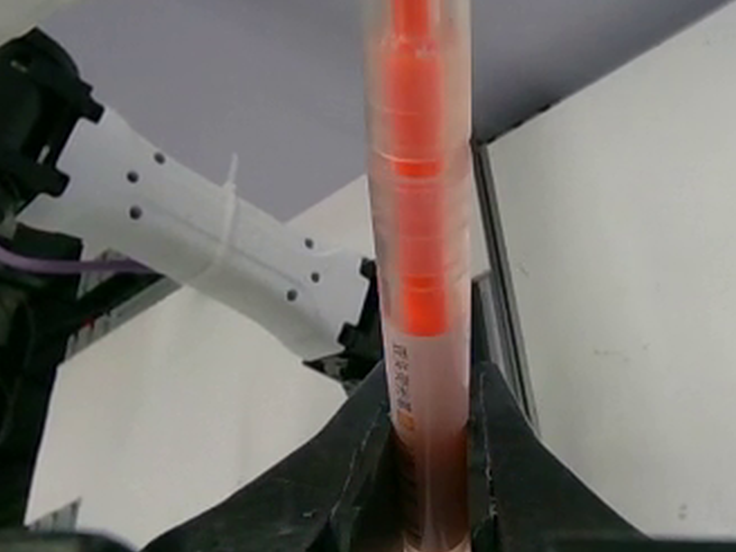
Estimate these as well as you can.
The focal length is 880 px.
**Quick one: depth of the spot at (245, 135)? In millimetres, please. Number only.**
844

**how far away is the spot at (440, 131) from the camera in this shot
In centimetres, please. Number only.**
8.7

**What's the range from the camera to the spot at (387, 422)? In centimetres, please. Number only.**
11.6

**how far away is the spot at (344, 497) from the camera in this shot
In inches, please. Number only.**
3.5

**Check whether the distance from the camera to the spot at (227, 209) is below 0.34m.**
no

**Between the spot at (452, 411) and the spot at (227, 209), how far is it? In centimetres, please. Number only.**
41.6

